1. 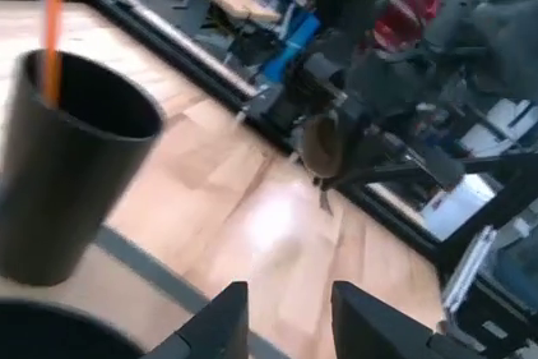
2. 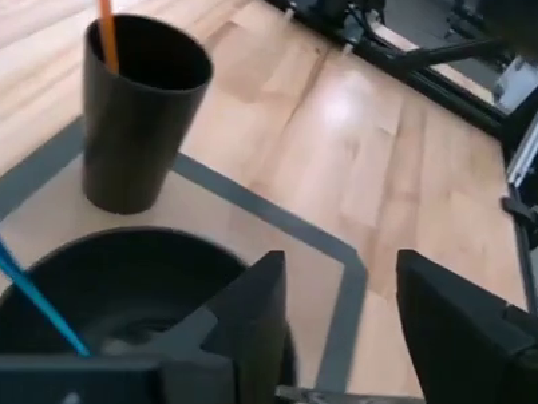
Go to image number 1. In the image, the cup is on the left.
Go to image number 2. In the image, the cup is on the left.
